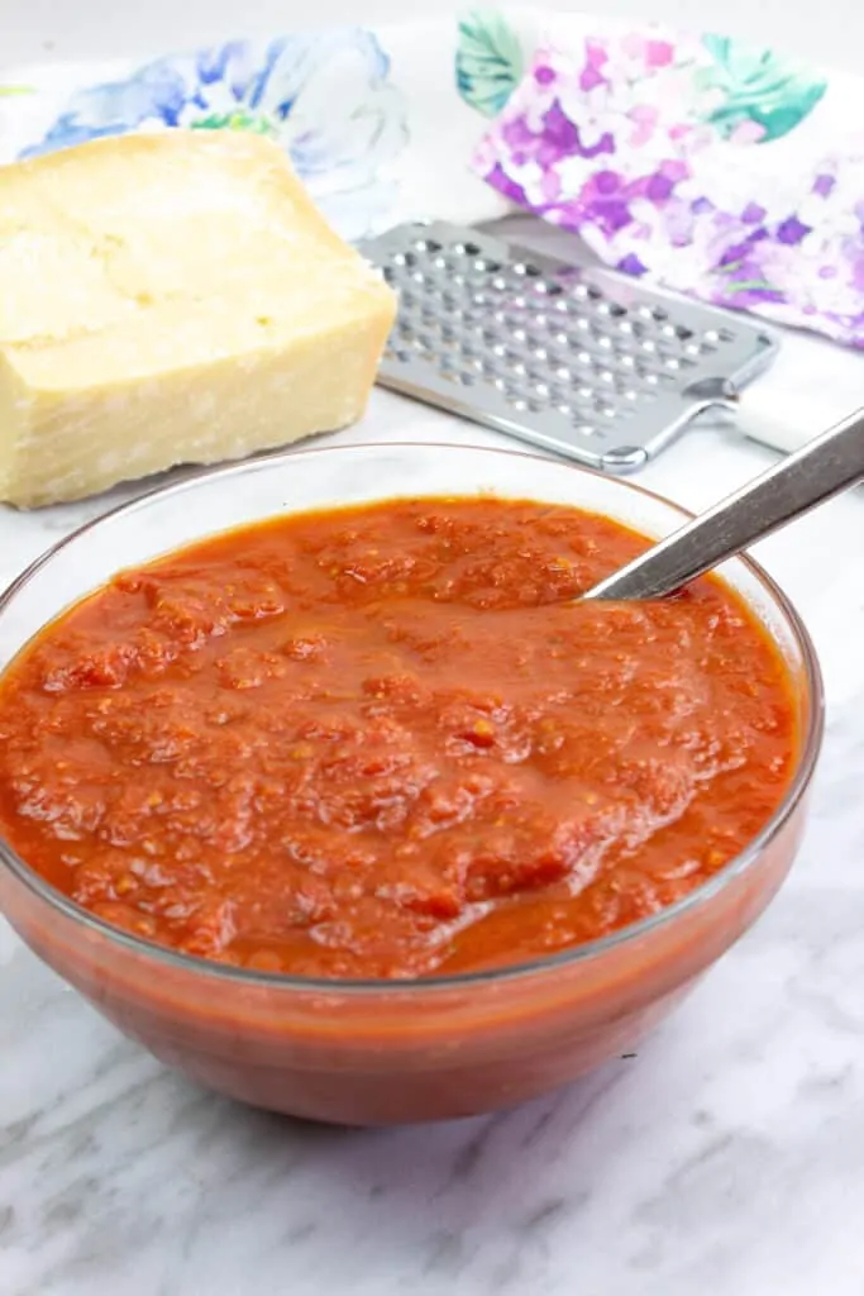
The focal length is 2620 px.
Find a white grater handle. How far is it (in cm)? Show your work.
Pixel: (778, 420)
Opposite edges: (738, 415), (821, 427)
Size in pixels = sqrt((821 - 738)^2 + (427 - 415)^2) = 84 px
Real size: about 2.4 cm
Distance = focal length * real size / size in pixels = 2620 * 2.4 / 84 = 74.9 cm
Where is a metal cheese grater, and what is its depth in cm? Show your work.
Pixel: (554, 346)
Opposite edges: (361, 249), (734, 396)
Size in pixels = sqrt((734 - 361)^2 + (396 - 249)^2) = 401 px
Real size: about 11.8 cm
Distance = focal length * real size / size in pixels = 2620 * 11.8 / 401 = 77.1 cm
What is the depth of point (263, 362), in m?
0.713
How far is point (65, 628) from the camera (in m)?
0.580
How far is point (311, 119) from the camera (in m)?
0.854
